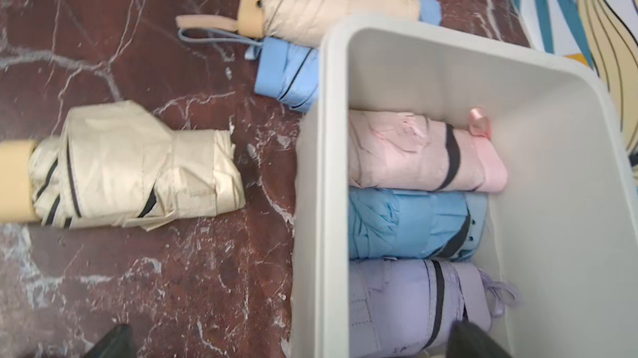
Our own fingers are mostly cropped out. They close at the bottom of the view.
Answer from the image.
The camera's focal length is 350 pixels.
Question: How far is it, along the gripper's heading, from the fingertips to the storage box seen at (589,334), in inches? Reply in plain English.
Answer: Depth-wise, along the approach, the storage box seen at (589,334) lies in front of the fingers by 3.7 in.

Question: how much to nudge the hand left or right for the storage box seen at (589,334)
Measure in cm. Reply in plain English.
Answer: With respect to the gripper tips, the lateral displacement of the storage box seen at (589,334) is 19.7 cm right.

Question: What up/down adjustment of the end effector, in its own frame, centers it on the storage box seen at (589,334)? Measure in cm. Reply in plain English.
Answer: The up/down move of the end effector in its own frame that lines it up with the storage box seen at (589,334) is 12.6 cm down.

